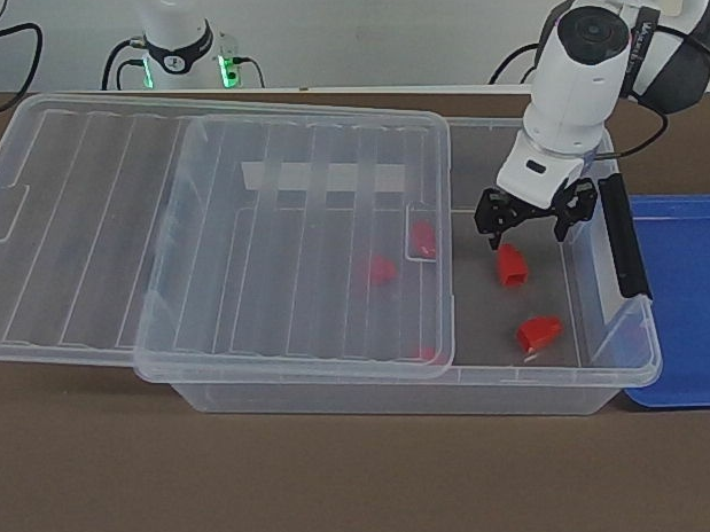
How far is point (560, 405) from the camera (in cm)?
91.8
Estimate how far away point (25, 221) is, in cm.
84.0
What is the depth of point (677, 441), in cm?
89.1
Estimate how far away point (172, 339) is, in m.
0.77
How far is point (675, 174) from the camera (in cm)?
114.6
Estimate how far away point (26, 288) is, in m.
0.79
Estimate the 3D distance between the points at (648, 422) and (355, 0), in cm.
131.8
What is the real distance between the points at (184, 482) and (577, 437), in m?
0.49
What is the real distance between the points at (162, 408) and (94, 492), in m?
0.12
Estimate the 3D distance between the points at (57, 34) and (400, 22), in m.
0.90
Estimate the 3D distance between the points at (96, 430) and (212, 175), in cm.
35.1
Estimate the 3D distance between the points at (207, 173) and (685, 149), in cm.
77.6
